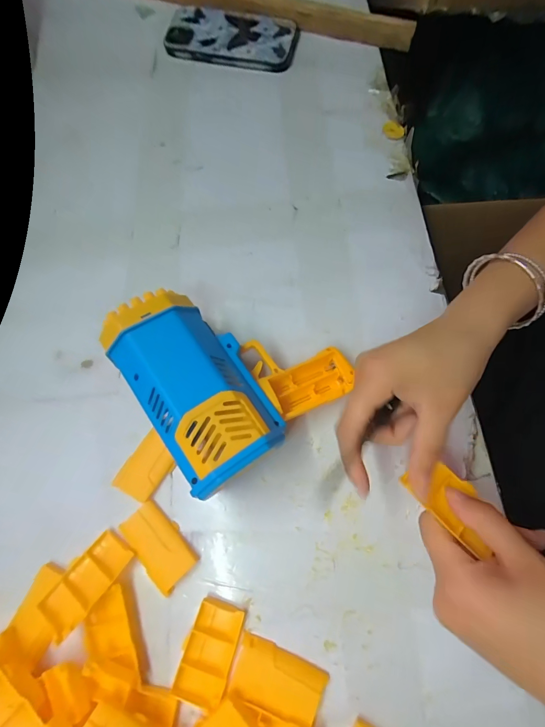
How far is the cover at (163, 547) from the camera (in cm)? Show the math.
Edge pixels: (134, 513), (182, 579)
Real size across the view ~ 6.5 cm
Size in the image = sqrt((182 - 134)**2 + (579 - 513)**2) = 82 px
Focal length ~ 330 px
Distance = focal length * real size / size in the image = 330 * 6.5 / 82 = 26.2 cm
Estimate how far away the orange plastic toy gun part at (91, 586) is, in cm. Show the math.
Edge pixels: (130, 547), (53, 640)
Real size across the view ~ 9.2 cm
Size in the image = sqrt((130 - 53)**2 + (640 - 547)**2) = 121 px
Distance = focal length * real size / size in the image = 330 * 9.2 / 121 = 25.1 cm
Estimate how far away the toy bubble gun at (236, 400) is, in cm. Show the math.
Edge pixels: (145, 293), (265, 453)
Real size across the view ~ 16.3 cm
Size in the image = sqrt((265 - 145)**2 + (453 - 293)**2) = 200 px
Distance = focal length * real size / size in the image = 330 * 16.3 / 200 = 26.9 cm
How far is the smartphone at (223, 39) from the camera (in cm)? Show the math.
Edge pixels: (167, 30), (296, 48)
Real size across the view ~ 16.4 cm
Size in the image = sqrt((296 - 167)**2 + (48 - 30)**2) = 130 px
Distance = focal length * real size / size in the image = 330 * 16.4 / 130 = 41.6 cm
